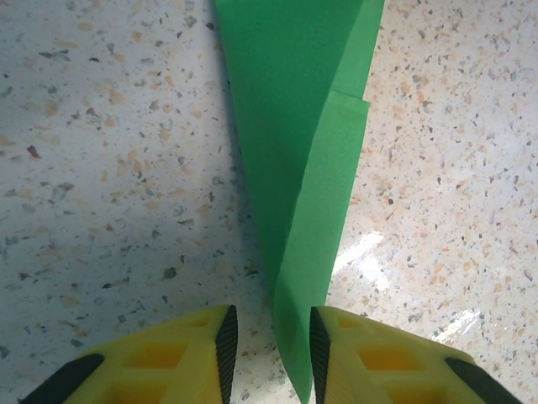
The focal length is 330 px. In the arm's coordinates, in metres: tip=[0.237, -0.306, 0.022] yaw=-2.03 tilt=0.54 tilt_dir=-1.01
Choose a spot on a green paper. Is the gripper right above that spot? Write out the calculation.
Green paper: pixel (299, 55)
Going straight down, the gripper lands at: (266, 312)
Gap right in the image ≈ 0.007 m
Gap up in the image ≈ 0.076 m
Image right, in the arm's axes = (cos(yaw), sin(yaw)) = (cos(-2.03), sin(-2.03)) = (-0.443, -0.896)
Image up, in the arm's axes = (-sin(yaw), cos(yaw)) = (0.896, -0.443)
Move = gap right · image right + gap up · image up = 0.007 · (-0.443, -0.896) + 0.076 · (0.896, -0.443) = (0.065, -0.040) m
New position = tip + move = (0.237, -0.306) + (0.065, -0.040) = (0.302, -0.346) m
Distance to move = √(0.065² + (-0.040)²) = 0.076 m
Lined up (within 0.02 m)? 0.076 ≥ 0.02, so no
